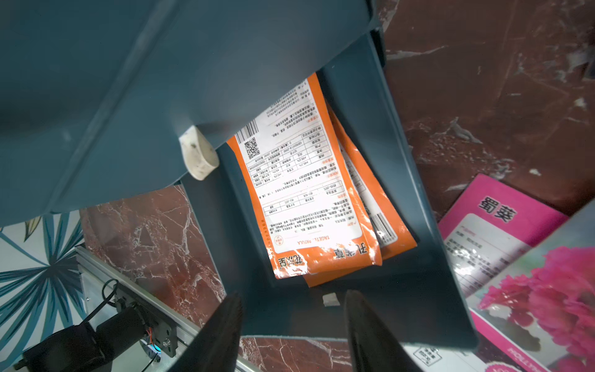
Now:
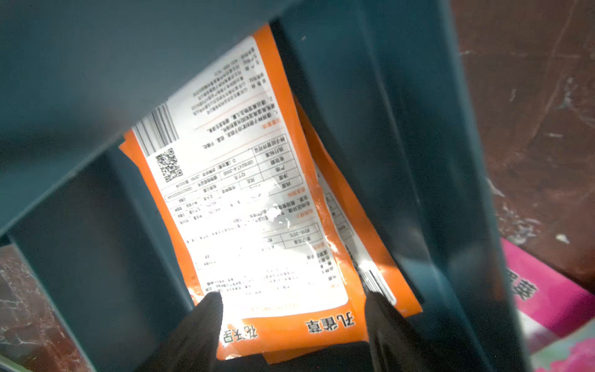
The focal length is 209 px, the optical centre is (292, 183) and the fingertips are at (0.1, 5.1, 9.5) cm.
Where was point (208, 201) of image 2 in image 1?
[274, 169]
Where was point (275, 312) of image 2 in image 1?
[313, 244]
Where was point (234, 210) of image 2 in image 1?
[289, 174]
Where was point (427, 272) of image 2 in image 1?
[419, 216]
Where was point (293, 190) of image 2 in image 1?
[326, 159]
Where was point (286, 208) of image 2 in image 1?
[321, 171]
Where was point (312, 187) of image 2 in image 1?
[337, 157]
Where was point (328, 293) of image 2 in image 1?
[348, 228]
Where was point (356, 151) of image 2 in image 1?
[365, 133]
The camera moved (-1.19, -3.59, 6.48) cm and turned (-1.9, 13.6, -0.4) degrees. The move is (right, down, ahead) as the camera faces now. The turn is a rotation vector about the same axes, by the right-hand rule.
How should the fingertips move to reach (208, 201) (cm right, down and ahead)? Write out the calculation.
Same point in image 1: (274, 169)
Lens distortion: small, but non-square pixels can throw off triangulation
Estimated depth ~ 13.1 cm
Right of the camera = (x - centre x) * depth / focal length = (208 - 292) * 13.1 / 209 = -5.3 cm
Down from the camera = (y - centre y) * depth / focal length = (201 - 183) * 13.1 / 209 = 1.1 cm
Offset = (right, down, depth) - fingertips = (-5.3, 1.1, 13.1) - (0.1, 5.1, 9.5) = (-5.4, -4.0, 3.6) cm
Between the fingers? no
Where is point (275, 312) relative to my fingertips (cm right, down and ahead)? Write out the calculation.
Same point in image 1: (313, 244)
Lens distortion: small
Without the rotation = (313, 244) rotated by (1.9, -13.6, 0.4) degrees = (263, 237)
Disparity in y = 237 - 312 = -75 px
Pixels from centre = 237 - 183 = 54 px
Depth = (focal length * move down - pixels from centre * move ahead) / disparity = (209 * (-3.59) - 54 * 6.48) / (-75) = (-750.31 - 349.92) / (-75) = -1100.23 / (-75) = 14.7 cm
Right of the camera ~ -1.2 cm
Down from the camera ~ 8.5 cm
Offset = (right, down, depth) - fingertips = (-1.2, 8.5, 14.7) - (0.1, 5.1, 9.5) = (-1.3, 3.4, 5.2) cm
Between the fingers? no
